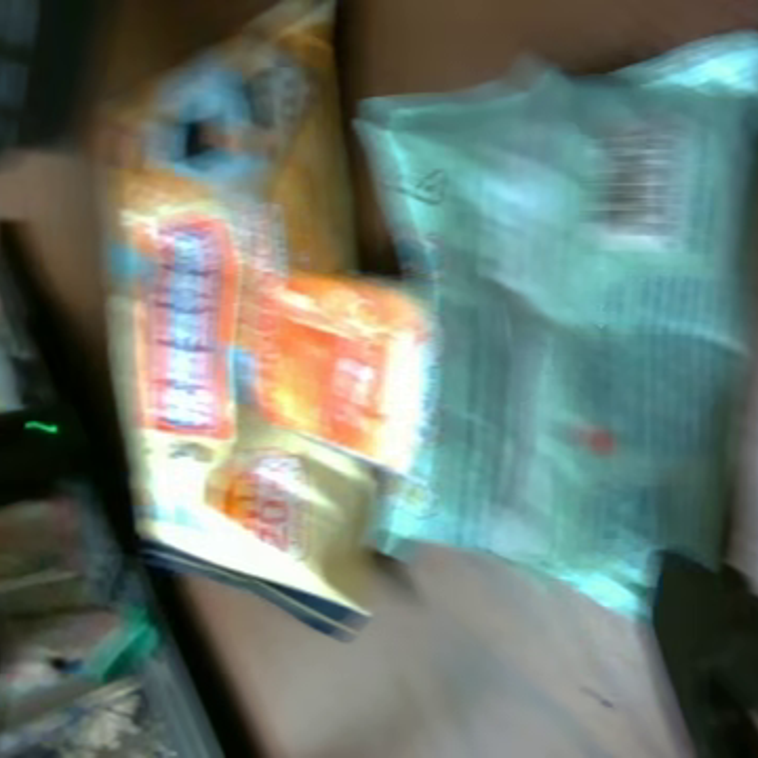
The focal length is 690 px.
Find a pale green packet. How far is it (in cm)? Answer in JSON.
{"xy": [565, 182], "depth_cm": 15.9}
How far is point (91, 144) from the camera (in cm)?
40.8
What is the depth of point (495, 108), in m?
0.17
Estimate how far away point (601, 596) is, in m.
0.18
